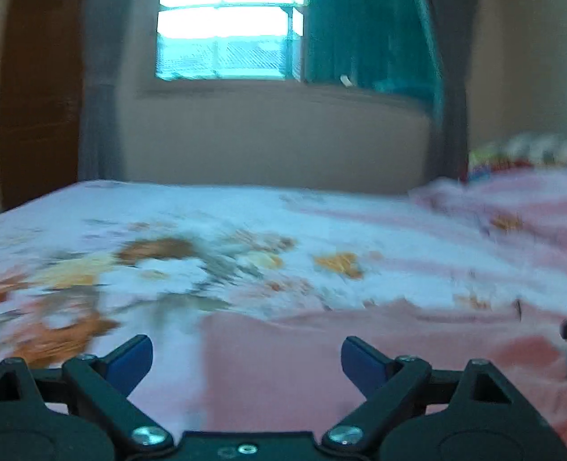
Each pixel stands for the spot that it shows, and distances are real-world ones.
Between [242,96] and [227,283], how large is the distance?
1.47 meters

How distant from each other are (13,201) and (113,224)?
1.86 meters

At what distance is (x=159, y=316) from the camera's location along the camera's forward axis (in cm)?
29.7

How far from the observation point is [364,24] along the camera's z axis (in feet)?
5.38

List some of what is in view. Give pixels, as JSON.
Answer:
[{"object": "bright window", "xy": [230, 19]}]

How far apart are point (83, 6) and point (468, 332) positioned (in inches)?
90.40

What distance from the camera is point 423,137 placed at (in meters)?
1.67

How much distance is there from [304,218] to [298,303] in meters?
0.37

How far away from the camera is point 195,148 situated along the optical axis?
1679 mm

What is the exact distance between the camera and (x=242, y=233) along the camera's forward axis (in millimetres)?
571

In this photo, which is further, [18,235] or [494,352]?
[18,235]

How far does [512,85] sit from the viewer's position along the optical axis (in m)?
1.47

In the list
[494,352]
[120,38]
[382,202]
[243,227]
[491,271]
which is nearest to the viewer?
[494,352]

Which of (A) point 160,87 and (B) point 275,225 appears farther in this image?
(A) point 160,87

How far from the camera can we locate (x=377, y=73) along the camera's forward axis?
170.3cm

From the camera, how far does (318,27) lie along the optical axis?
64.72 inches

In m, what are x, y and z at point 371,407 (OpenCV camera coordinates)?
(0.022, 0.041, 0.069)

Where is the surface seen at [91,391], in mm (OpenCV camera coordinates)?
(-47, 39, 66)
